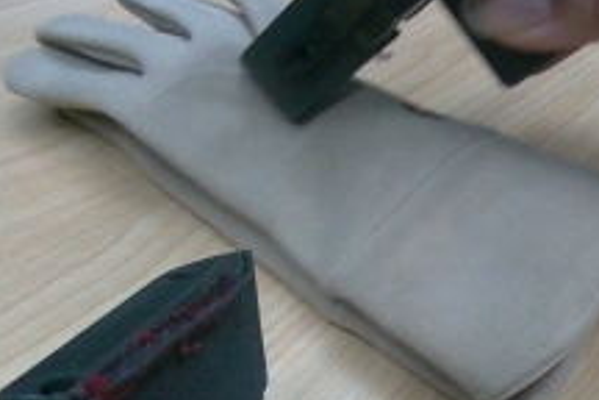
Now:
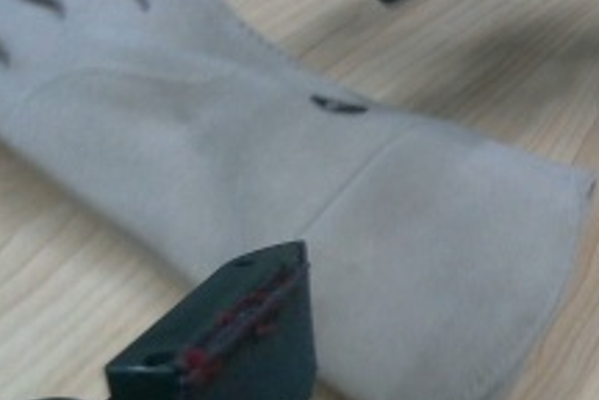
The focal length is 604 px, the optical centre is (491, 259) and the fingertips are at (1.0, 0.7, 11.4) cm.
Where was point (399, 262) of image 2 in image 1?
[473, 243]
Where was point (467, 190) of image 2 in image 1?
[535, 185]
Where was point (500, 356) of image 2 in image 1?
[562, 326]
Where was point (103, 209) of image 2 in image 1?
[221, 195]
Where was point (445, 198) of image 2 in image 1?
[515, 191]
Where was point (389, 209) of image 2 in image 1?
[466, 198]
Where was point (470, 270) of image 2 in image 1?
[536, 252]
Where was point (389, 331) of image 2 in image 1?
[462, 301]
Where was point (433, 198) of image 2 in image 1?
[505, 190]
